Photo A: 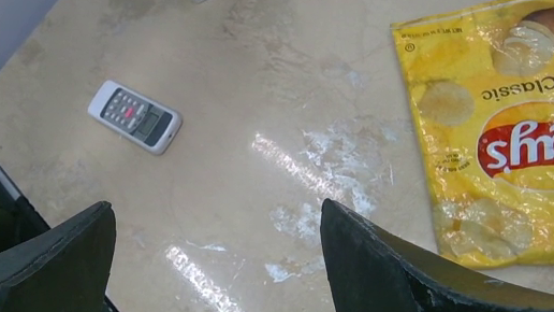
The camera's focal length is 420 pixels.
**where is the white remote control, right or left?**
left

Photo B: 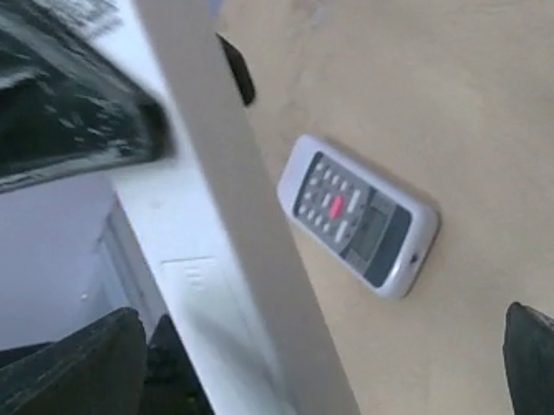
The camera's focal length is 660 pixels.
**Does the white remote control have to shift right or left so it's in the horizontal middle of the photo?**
left

